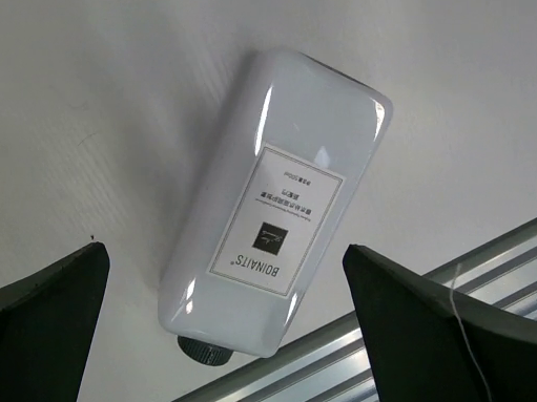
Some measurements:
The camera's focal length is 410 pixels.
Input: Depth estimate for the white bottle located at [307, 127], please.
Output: about 0.205 m
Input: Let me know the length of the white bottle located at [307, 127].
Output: about 0.177 m
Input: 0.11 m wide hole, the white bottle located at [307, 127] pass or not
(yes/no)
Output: yes
